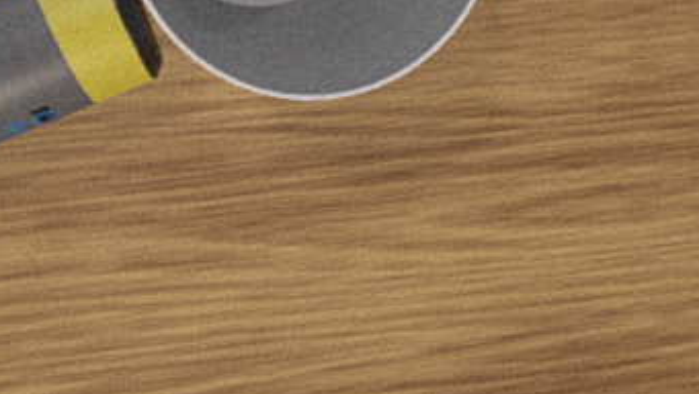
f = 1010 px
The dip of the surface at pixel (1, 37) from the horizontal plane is 4 deg.
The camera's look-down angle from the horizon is 69 deg.
